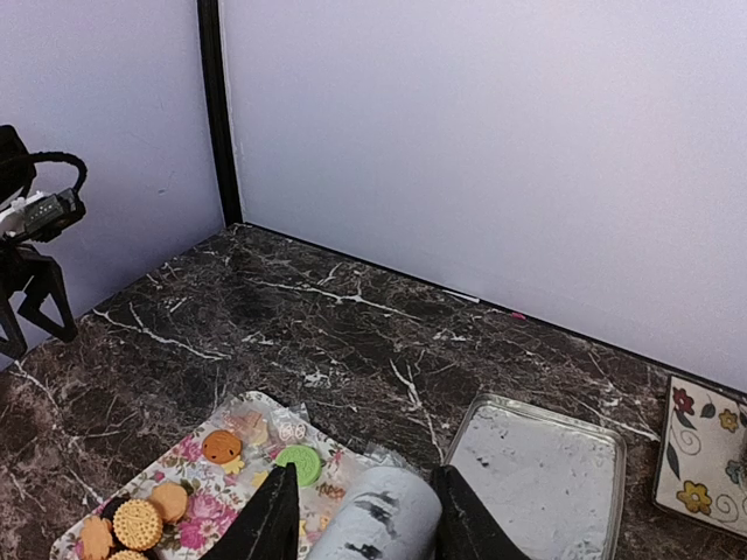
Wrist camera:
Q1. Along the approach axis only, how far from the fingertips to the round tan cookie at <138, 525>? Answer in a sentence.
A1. The fingertips would come level with the round tan cookie at <138, 525> after a forward move of 8.3 cm.

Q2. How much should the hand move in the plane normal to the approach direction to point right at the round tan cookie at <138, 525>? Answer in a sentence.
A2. To line the gripper up with the round tan cookie at <138, 525> in its own frame, it should move 19.4 cm left and 21.6 cm down.

